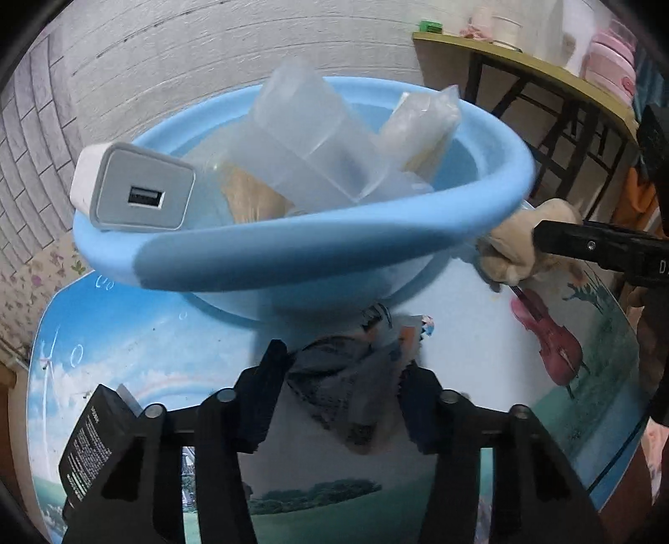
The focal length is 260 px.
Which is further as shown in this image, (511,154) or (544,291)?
(544,291)

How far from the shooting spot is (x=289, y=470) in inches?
3.57

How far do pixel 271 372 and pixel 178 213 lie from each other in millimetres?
67

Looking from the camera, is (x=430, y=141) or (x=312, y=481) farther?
(x=430, y=141)

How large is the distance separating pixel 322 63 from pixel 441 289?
0.624m

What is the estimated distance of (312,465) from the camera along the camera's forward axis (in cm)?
9.2

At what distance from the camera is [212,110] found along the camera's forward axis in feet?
0.573

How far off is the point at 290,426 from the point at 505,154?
0.152 m

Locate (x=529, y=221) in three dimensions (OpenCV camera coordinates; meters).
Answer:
(0.118, -0.035, 0.121)

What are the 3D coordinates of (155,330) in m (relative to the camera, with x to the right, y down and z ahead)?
(-0.120, 0.034, 0.137)

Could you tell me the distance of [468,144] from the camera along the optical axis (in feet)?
0.423

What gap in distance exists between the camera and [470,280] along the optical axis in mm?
154

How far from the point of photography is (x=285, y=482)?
0.285ft

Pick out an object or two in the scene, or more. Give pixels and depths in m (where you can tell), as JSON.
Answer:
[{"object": "clear plastic box", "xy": [310, 139]}, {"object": "white USB charger", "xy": [133, 188], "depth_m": 0.051}, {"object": "light blue basin", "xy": [317, 247], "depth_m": 0.043}, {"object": "clear packet", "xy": [417, 129]}, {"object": "black box", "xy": [95, 444]}, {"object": "dark crinkled snack packet", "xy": [347, 389], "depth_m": 0.094}]

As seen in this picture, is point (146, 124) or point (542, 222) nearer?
point (542, 222)

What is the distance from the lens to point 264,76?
0.440 meters

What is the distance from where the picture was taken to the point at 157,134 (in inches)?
5.54

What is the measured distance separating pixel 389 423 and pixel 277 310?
0.236ft
